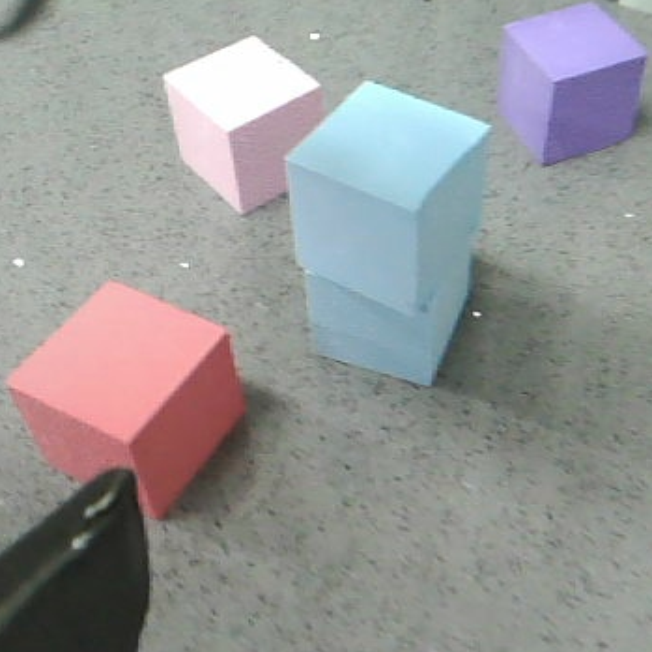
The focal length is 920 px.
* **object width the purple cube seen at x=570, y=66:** 8.7 cm.
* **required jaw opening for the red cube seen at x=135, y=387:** 8.1 cm.
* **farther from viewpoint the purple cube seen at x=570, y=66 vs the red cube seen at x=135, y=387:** The purple cube.
